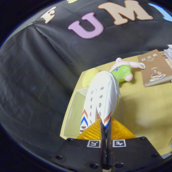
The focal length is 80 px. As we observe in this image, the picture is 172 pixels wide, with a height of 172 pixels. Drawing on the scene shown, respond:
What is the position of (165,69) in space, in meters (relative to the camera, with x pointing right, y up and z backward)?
(0.364, 0.100, -0.220)

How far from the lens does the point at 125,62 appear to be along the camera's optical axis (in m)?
0.39

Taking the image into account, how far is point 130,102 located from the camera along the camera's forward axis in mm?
340

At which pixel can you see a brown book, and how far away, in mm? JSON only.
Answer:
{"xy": [156, 68], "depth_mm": 274}

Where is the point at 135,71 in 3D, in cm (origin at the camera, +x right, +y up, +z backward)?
(30.6, 11.0, -41.3)

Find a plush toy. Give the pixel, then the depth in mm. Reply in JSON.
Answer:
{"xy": [125, 70], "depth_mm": 363}

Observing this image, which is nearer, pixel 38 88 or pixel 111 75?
pixel 111 75

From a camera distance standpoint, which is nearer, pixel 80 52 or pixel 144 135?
pixel 144 135

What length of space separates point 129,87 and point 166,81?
223 millimetres

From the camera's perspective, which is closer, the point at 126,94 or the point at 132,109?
the point at 132,109

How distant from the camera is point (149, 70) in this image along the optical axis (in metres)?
0.31

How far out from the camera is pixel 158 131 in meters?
0.16

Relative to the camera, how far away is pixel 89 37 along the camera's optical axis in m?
0.64

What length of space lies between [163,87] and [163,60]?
0.17 meters

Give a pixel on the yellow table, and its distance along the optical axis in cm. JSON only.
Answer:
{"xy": [161, 100], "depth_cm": 22.3}

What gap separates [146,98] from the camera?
28.6cm

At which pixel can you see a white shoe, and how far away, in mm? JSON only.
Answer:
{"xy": [102, 97], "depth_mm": 141}

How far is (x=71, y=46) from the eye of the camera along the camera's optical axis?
0.78 metres

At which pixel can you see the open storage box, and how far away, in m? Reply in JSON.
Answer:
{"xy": [76, 112], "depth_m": 0.371}

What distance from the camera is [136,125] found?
257mm

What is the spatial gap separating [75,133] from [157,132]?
1.255 ft

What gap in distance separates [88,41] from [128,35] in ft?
1.26
